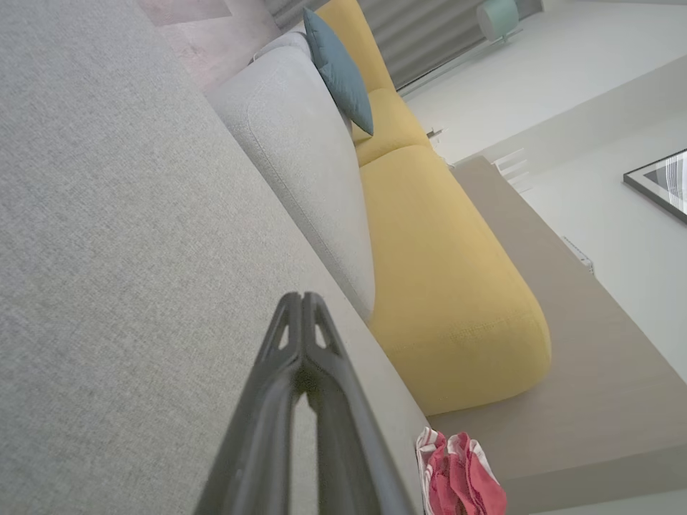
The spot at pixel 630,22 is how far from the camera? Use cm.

About 225.9 cm.

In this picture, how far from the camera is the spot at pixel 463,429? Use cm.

About 91.5 cm.

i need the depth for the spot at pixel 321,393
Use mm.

About 71 mm.

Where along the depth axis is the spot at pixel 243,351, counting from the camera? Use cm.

About 23.7 cm.

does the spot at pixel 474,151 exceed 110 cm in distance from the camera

Yes.

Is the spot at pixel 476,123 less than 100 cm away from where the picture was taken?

No.

